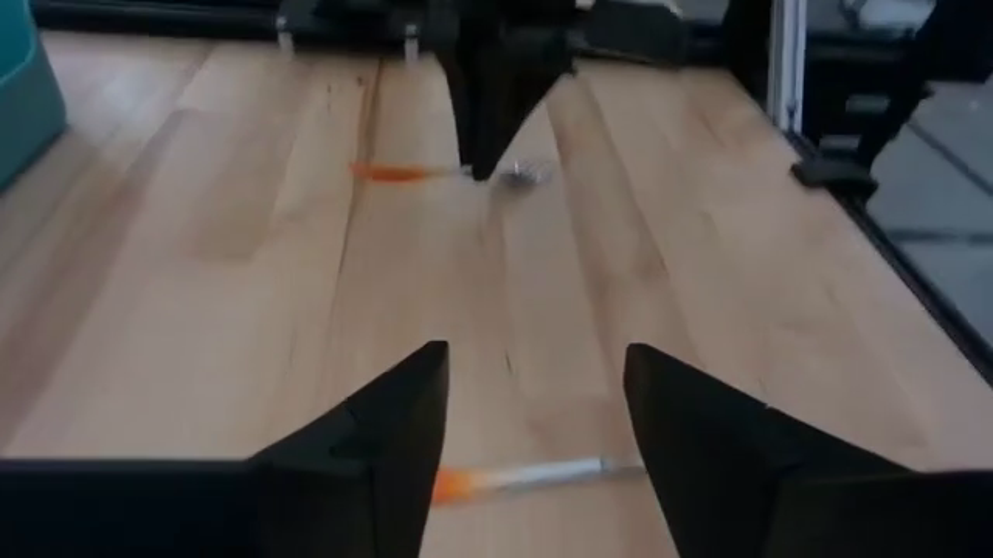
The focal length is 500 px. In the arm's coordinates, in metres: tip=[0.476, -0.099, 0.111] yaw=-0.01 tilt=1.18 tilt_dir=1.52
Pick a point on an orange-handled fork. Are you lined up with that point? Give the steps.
Orange-handled fork: at (518, 476)
Spot straight below the gripper: (500, 553)
Error right in the picture ≈ 0.007 m
Error up in the picture ≈ 0.027 m
Picture right, in the arm's axes = (cos(yaw), sin(yaw)) = (cos(-0.01), sin(-0.01)) = (1.000, -0.010)
Picture up, in the arm's axes = (-sin(yaw), cos(yaw)) = (0.010, 1.000)
Move = error right × picture right + error up × picture up = 0.007 × (1.000, -0.010) + 0.027 × (0.010, 1.000) = (0.007, 0.027) m
Target = tip + move = (0.476, -0.099) + (0.007, 0.027) = (0.483, -0.072) m
Length of the move = √(0.007² + 0.027²) = 0.028 m
Lined up (within 0.02 m)? 0.028 ≥ 0.02, so no
